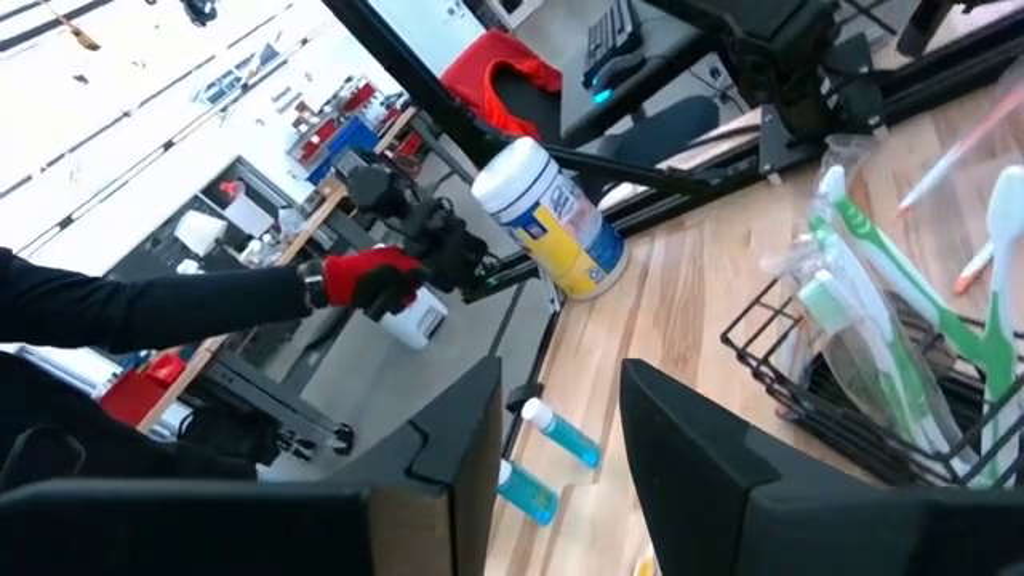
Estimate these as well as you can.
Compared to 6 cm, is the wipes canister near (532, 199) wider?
Yes
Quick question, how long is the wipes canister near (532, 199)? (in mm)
223 mm
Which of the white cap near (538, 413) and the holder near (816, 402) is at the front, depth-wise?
The holder
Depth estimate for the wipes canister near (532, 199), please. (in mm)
625 mm
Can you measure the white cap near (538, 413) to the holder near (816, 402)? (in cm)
24.0 cm
